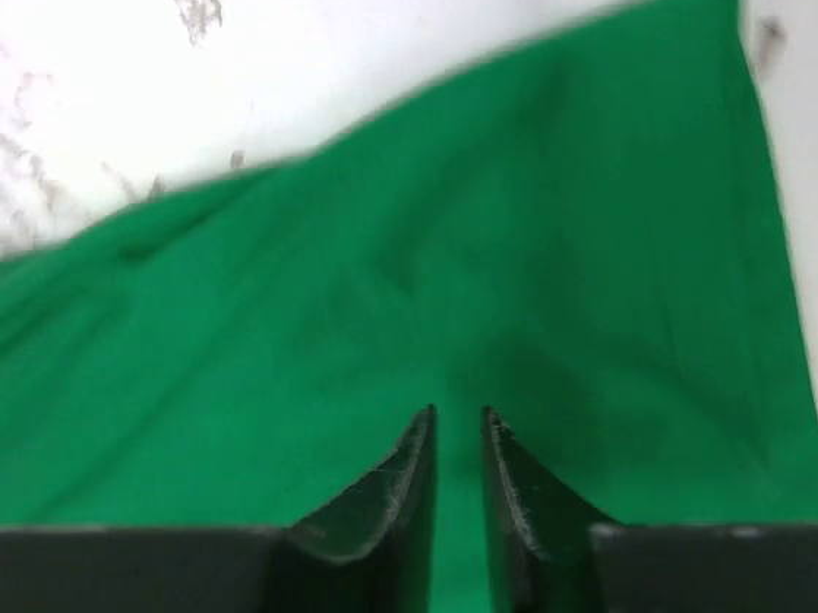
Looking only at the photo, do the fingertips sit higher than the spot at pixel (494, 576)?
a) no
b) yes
b
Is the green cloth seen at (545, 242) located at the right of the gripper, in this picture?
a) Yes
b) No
a
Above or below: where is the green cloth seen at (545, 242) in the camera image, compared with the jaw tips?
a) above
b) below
a
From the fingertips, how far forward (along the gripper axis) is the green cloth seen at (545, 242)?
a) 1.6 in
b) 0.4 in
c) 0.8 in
a
